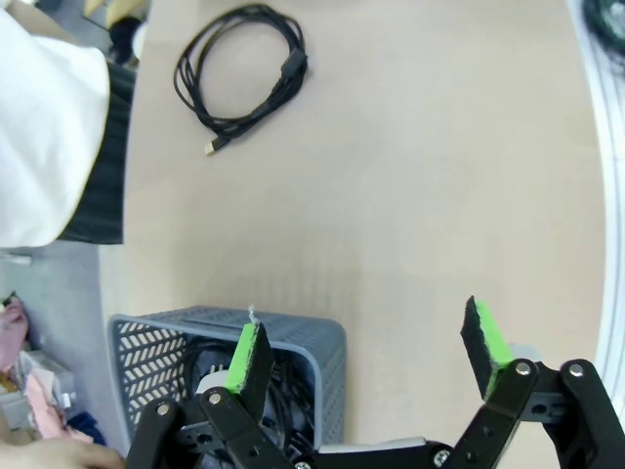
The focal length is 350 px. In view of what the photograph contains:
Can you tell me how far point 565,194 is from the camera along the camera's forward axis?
29.3 cm

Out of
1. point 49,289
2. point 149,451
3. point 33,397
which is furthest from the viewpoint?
point 49,289

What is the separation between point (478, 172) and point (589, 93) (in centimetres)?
17.3

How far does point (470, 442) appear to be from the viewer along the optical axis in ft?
0.22

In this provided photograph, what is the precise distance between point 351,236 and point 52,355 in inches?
103.44

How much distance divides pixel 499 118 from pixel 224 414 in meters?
0.35

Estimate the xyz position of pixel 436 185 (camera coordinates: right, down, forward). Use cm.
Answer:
(12.0, -5.4, 33.4)

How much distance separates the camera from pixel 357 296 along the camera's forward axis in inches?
14.10

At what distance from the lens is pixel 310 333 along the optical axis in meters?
0.30

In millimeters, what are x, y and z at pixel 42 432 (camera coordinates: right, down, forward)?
(-1813, 1284, 1598)

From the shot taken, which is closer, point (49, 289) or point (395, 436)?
point (395, 436)

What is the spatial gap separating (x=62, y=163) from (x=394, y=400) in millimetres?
514

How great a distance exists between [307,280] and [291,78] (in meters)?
0.22

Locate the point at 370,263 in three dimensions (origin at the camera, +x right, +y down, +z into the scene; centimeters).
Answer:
(5.7, 2.3, 35.4)

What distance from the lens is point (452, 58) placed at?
32.5 cm

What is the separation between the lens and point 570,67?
0.932ft

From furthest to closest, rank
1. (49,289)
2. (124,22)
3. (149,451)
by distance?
(49,289)
(124,22)
(149,451)

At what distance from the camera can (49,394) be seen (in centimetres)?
166.8

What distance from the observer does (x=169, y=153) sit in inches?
16.90

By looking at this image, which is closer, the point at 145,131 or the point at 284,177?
the point at 284,177

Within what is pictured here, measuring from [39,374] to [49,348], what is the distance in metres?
0.30

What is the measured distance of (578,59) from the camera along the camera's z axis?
280mm

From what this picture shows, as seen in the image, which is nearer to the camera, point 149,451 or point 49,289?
point 149,451
